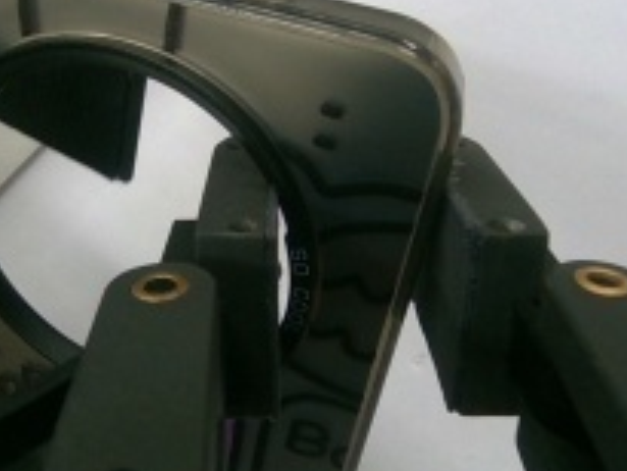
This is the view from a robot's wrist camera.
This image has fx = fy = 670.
What distance separates the spot at pixel (4, 448) from the camera? -> 2.5 inches
Along the viewing direction, how far away is the spot at pixel (81, 29)? -> 3.3 inches
Which of these two is further from the camera: the spot at pixel (41, 393), the spot at pixel (157, 145)? -> the spot at pixel (157, 145)
